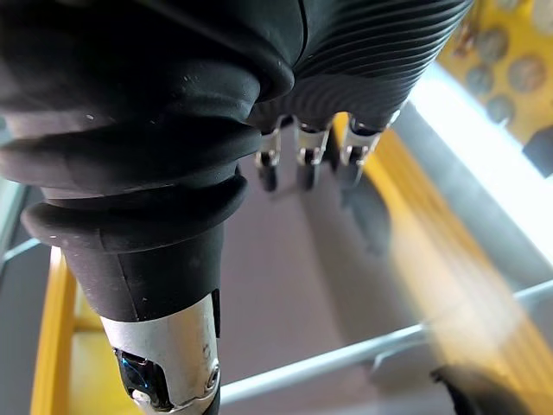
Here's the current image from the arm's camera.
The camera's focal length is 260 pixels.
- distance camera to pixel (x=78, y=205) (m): 0.061
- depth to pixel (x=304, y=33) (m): 0.063
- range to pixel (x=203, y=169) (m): 0.061
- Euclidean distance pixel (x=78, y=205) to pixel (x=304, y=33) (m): 0.068
